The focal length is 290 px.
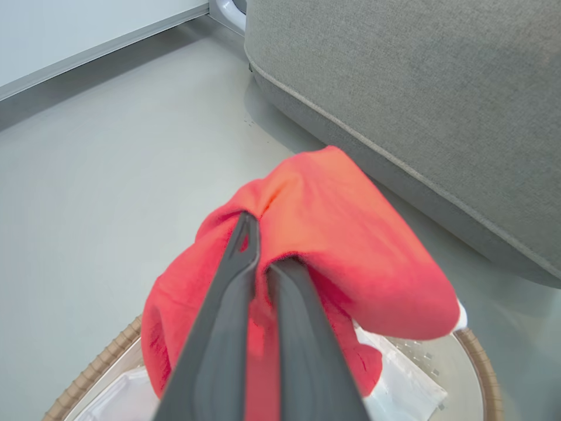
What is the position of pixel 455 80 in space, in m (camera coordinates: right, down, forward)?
(0.147, -0.109, 0.248)

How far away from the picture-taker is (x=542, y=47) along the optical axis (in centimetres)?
20.8

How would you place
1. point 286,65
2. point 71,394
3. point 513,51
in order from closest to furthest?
point 71,394 < point 513,51 < point 286,65

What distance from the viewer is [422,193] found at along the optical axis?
33.9cm

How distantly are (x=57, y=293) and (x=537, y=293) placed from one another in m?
0.553

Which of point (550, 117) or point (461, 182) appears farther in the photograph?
point (461, 182)

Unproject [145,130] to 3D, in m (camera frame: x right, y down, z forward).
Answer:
(-0.199, -0.119, 0.407)

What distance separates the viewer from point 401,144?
0.315m

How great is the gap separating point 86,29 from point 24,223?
0.325m

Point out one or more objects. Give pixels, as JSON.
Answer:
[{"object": "red cloth", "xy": [346, 246]}]

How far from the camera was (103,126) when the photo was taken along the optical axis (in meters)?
0.394

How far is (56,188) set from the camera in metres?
0.329

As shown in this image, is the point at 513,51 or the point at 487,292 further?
the point at 487,292

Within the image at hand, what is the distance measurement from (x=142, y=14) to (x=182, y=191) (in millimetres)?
350

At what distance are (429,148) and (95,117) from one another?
1.450ft

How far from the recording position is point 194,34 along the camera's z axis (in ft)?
1.830

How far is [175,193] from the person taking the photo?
0.365 metres

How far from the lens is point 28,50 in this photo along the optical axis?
37.0 centimetres
